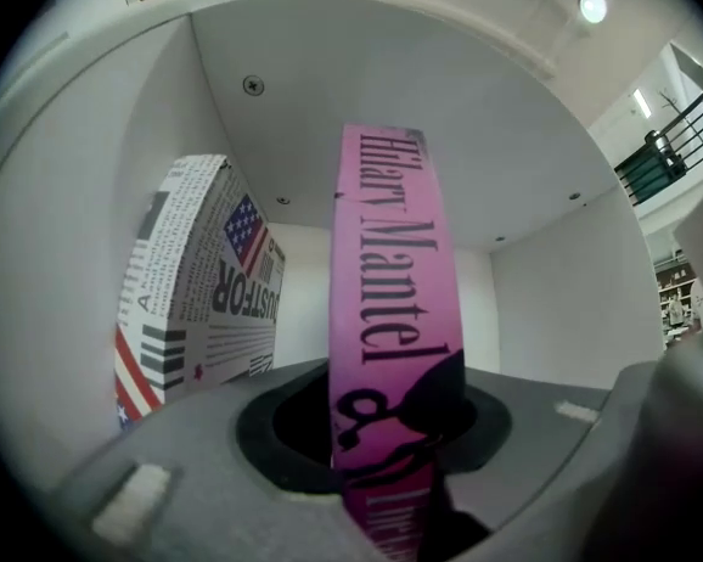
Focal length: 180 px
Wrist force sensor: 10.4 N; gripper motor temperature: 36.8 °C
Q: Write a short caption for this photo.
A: Hilary Mantel book in a white cubby
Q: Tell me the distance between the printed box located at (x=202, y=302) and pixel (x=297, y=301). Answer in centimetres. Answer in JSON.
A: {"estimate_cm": 15.5}
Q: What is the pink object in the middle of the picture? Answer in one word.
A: Book
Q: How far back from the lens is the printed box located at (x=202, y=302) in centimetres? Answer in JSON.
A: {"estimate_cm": 8.1}
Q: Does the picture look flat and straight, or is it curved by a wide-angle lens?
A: Curved by a wide-angle lens
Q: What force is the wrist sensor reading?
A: 10.4 N
